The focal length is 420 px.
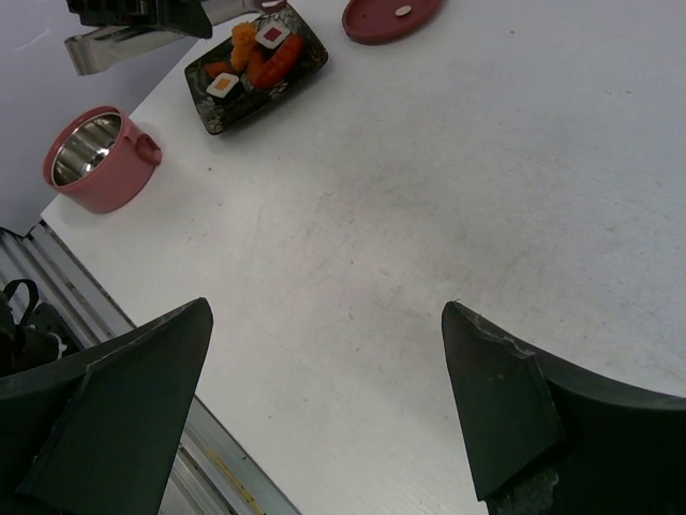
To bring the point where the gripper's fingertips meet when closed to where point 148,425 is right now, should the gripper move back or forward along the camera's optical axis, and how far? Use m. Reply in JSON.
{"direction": "back", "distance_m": 0.047}

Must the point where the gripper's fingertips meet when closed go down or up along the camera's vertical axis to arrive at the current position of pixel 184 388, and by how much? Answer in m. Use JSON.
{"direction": "down", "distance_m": 0.021}

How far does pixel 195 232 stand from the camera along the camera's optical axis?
526 millimetres

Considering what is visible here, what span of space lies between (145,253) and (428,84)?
1.352ft

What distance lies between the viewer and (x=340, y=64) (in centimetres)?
56.4

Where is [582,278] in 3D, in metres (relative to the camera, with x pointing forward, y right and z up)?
(0.343, 0.197, -0.012)

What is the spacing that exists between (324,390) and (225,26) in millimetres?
645

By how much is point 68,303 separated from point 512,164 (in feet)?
1.905

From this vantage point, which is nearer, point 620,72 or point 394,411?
point 394,411

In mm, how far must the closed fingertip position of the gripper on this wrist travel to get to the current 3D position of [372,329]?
246

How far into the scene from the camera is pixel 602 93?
16.03 inches

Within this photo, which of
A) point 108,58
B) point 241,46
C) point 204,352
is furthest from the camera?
point 241,46

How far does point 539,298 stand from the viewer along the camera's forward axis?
1.142ft

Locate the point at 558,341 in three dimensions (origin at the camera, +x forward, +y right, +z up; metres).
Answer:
(0.329, 0.170, -0.061)

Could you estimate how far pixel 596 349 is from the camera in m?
0.318

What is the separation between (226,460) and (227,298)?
0.539ft

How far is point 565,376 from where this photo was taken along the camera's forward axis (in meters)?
0.083

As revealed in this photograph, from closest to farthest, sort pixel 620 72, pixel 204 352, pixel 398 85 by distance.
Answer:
pixel 204 352 → pixel 620 72 → pixel 398 85

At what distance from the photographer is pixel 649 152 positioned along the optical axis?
0.367 metres

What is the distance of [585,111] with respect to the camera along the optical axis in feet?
1.332

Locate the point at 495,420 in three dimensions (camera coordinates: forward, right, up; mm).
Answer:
(101, 37, -38)

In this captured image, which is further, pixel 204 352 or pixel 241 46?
pixel 241 46

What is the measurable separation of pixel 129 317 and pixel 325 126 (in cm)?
33.5

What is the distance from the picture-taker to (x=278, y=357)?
1.349 ft

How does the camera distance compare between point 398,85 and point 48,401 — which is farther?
point 398,85

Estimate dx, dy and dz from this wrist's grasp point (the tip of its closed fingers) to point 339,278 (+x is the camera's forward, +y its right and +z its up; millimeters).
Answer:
(275, 2, 2)

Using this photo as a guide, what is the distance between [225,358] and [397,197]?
0.244 meters
